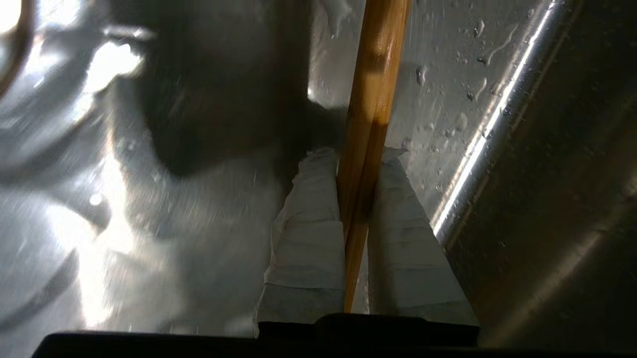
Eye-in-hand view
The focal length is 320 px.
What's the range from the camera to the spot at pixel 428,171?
16.9 centimetres.
